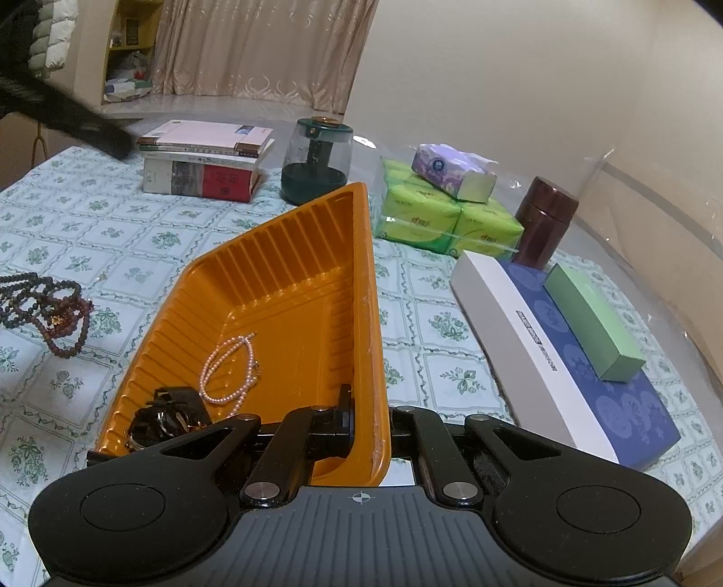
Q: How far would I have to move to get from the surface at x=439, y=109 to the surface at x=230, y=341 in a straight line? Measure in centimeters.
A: 130.0 centimeters.
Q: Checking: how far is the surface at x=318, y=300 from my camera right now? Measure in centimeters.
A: 27.6 centimeters.
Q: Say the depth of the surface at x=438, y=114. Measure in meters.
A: 1.184 meters.
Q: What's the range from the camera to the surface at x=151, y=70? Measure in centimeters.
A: 142.1 centimeters.
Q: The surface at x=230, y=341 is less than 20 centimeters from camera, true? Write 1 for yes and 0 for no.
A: 0
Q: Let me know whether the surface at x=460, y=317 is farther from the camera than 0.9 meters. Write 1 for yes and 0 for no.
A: 0
